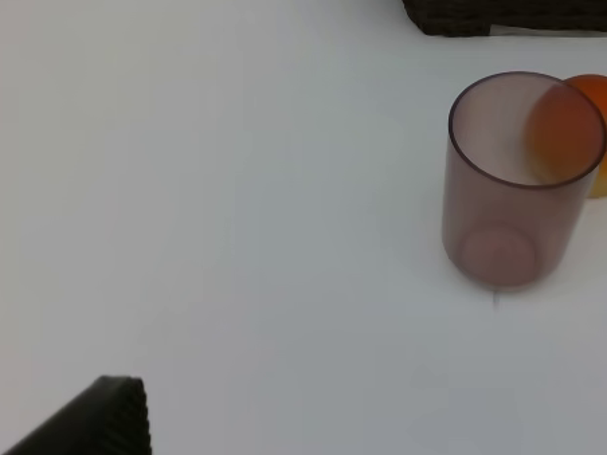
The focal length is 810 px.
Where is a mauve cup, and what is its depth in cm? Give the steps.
Pixel: (528, 137)
Edge pixels: (518, 287), (531, 73)
Apparent size = √((531 − 518)² + (287 − 73)²) = 214 px
Real size ≈ 10.8 cm
Depth = focal length × real size ÷ apparent size = 810 × 10.8 ÷ 214 = 40.9 cm
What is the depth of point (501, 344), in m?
0.411
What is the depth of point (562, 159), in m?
0.396
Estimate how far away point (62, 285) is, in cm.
43.5
